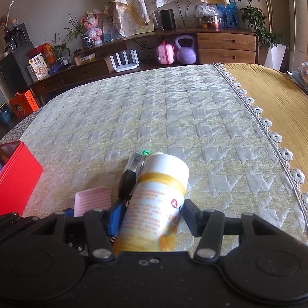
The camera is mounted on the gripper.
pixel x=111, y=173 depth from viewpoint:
0.22m
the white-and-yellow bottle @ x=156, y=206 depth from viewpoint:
0.11m
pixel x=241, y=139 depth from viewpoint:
0.22m
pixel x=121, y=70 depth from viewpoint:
1.56m
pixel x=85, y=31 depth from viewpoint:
1.42m
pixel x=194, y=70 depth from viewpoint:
0.41m
